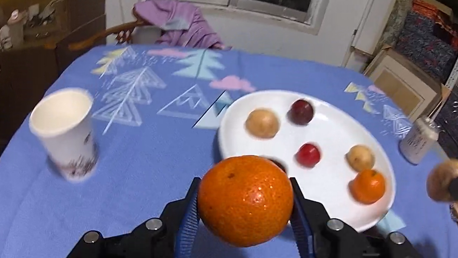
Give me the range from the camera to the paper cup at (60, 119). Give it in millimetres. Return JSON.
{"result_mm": 160}
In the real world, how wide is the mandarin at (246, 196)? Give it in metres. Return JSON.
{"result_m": 0.045}
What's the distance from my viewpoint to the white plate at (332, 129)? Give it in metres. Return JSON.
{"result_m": 0.354}
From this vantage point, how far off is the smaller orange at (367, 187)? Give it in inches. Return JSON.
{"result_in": 8.9}
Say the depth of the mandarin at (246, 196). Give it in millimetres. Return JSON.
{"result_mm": 90}
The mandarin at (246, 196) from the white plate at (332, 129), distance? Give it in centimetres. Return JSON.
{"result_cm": 30.7}
